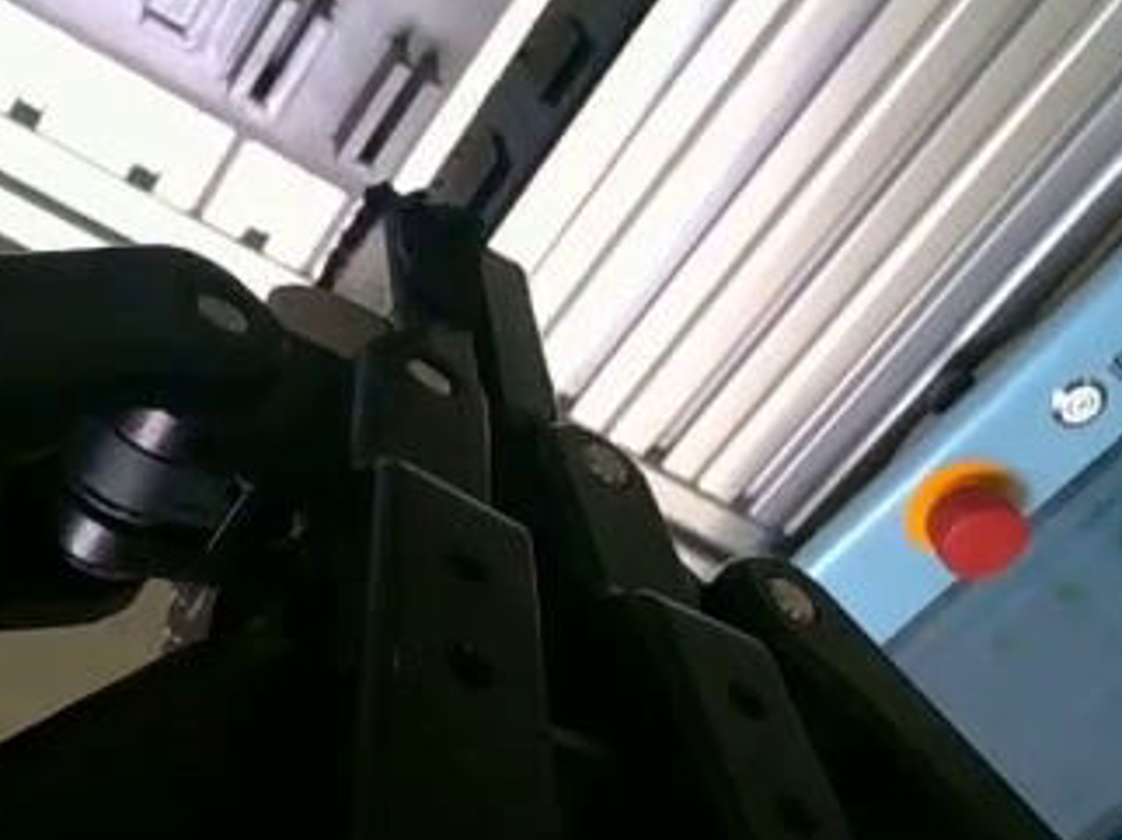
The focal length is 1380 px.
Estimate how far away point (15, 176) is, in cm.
42.9
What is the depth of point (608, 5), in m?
0.159
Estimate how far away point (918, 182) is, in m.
0.433
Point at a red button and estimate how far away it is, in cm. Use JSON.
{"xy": [977, 531], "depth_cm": 42.4}
